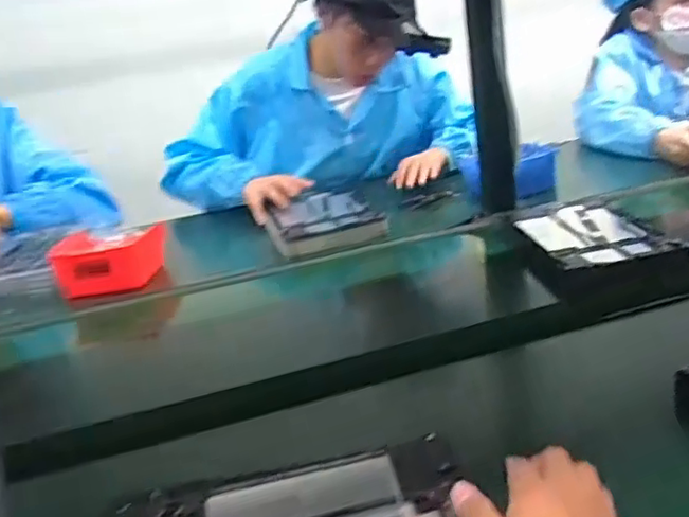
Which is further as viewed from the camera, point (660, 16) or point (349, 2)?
point (660, 16)

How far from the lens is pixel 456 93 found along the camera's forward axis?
50.44 inches

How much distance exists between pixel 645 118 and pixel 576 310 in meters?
0.583

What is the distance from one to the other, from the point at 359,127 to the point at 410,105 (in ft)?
0.355

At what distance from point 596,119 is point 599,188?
13.9 centimetres

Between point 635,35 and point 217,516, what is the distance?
1.396 meters

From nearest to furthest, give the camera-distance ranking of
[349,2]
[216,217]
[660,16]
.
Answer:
1. [349,2]
2. [216,217]
3. [660,16]

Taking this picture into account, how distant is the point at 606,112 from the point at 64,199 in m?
1.037

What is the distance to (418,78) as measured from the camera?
50.08 inches

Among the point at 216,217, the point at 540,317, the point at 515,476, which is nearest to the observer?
the point at 515,476

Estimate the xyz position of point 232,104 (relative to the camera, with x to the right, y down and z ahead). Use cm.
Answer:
(-21.1, -29.1, 127.4)

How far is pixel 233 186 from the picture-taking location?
118.3 cm

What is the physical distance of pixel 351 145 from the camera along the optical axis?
4.262 ft

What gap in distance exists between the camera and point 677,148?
3.499 feet

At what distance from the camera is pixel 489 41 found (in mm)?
907

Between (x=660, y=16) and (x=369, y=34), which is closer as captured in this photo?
(x=369, y=34)

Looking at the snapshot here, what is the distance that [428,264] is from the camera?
1356 mm

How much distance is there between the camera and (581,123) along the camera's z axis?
4.410 ft

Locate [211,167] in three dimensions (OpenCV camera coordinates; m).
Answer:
(-0.245, -0.167, 1.246)

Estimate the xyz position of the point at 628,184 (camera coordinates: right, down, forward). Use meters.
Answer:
(0.547, -0.142, 1.250)

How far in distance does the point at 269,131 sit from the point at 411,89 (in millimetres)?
287

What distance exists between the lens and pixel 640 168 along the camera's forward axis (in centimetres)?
120.7

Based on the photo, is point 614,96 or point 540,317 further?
point 614,96
